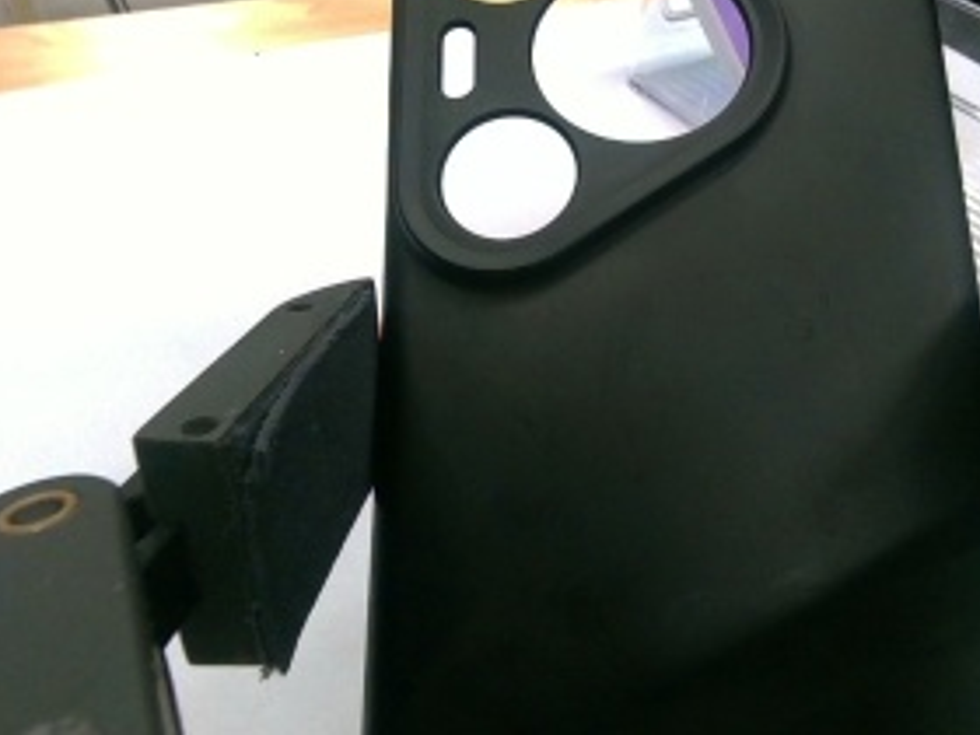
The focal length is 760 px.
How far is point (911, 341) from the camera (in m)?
0.093
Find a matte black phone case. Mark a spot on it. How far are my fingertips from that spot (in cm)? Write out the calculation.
Where the fingertips would meet: at (670, 328), depth ≈ 11.2 cm
Matte black phone case: at (698, 533), depth ≈ 8.9 cm
Ahead = object depth − fingertip depth = 8.9 − 11.2 = -2.3 cm
Right of the fingertips ≈ 0.1 cm
Down from the fingertips ≈ 2.4 cm
Straight-line distance = √(ahead² + right² + down²) = √((-2.3)² + 0.1² + 2.4²) = 3.3 cm
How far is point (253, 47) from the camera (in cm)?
39.3
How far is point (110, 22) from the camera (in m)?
0.386
